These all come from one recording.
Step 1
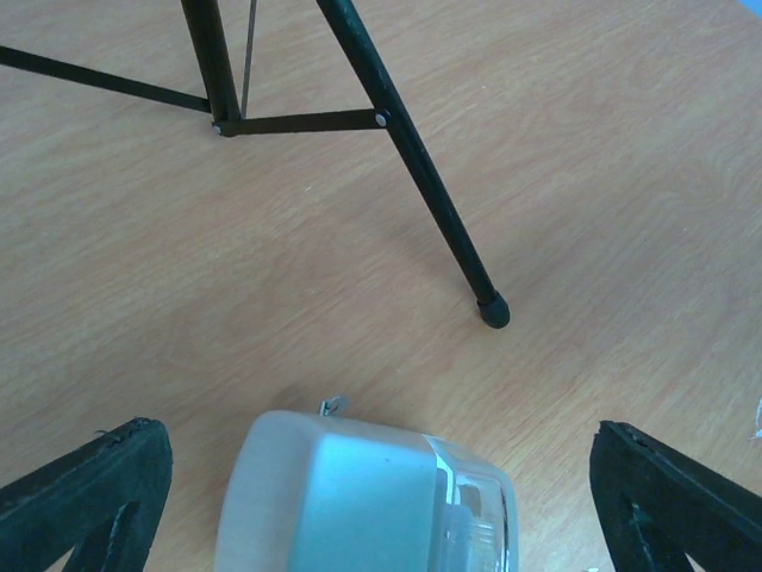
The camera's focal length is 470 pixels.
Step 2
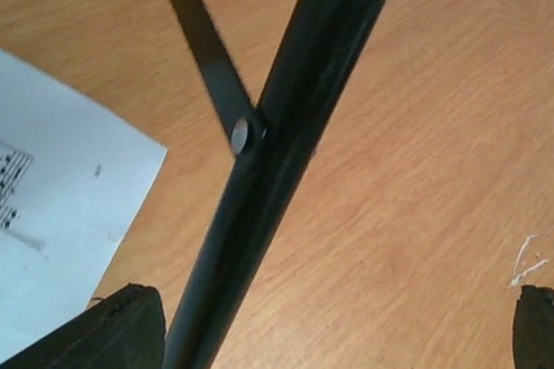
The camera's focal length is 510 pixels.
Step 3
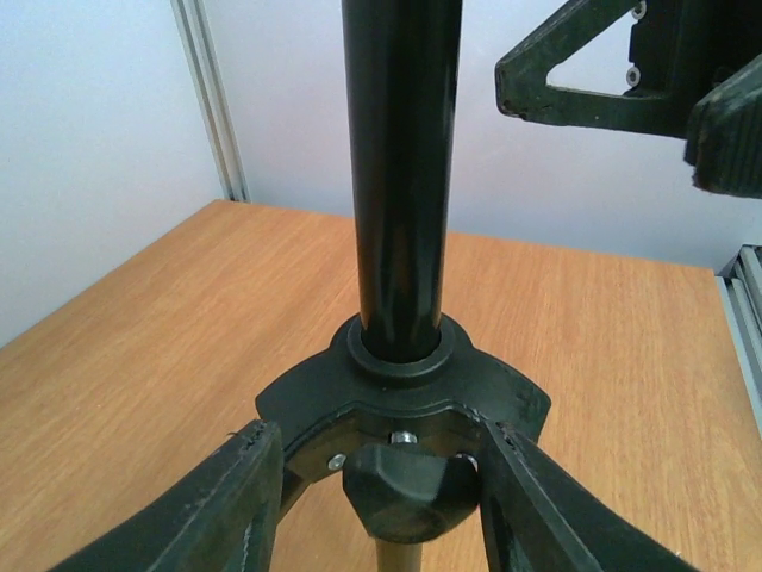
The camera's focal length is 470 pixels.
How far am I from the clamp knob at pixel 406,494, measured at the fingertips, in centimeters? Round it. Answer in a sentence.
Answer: I'd put it at 1 cm.
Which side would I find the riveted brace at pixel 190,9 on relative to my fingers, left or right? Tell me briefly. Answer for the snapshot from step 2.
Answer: My answer: left.
